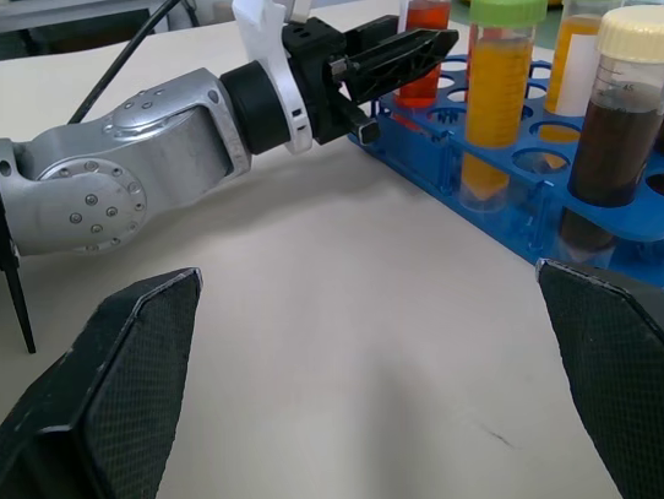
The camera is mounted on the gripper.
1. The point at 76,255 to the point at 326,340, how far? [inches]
6.2 inches
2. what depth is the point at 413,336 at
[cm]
21.0 centimeters
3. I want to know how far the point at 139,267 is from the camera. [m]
0.258 meters
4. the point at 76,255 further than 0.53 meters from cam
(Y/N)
N
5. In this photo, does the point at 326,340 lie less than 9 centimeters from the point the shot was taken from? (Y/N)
N
